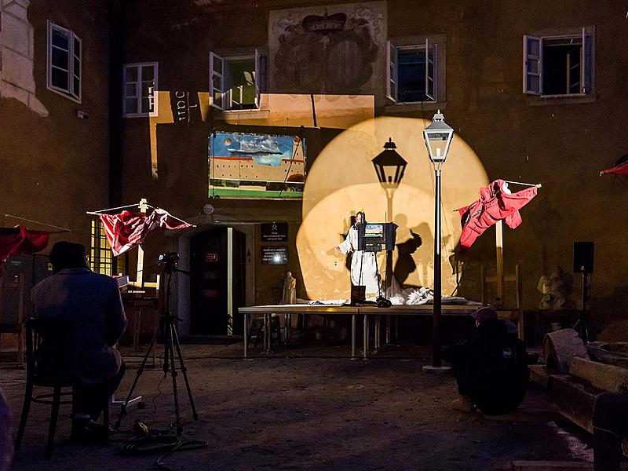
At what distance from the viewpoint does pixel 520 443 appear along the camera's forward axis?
5524mm

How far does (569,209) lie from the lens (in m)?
12.8

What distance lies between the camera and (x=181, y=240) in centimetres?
1490

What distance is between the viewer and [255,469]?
484cm

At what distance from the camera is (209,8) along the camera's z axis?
14755mm

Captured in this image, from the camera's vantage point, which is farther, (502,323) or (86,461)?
(502,323)

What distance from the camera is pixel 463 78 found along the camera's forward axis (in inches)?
529

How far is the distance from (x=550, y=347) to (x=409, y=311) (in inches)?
165

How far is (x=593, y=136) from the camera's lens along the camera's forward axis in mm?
12789

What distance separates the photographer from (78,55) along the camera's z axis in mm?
14076

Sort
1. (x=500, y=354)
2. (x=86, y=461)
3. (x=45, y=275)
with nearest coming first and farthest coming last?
1. (x=86, y=461)
2. (x=500, y=354)
3. (x=45, y=275)

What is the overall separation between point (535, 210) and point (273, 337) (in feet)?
15.7

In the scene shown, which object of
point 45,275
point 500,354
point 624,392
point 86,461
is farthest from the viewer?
point 45,275

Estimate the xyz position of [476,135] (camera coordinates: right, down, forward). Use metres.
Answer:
(2.69, -1.65, 13.35)

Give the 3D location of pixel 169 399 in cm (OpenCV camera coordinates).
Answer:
(-133, 150, 745)

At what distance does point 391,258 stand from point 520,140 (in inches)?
113

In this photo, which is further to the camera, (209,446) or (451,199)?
(451,199)

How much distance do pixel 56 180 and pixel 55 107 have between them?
120cm

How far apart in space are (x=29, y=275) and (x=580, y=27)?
953 cm

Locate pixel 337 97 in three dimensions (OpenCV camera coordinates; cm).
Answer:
(40, -239, 1404)

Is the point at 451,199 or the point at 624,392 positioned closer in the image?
the point at 624,392

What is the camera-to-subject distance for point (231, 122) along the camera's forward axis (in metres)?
14.5

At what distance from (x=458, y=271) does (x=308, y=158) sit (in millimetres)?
3261
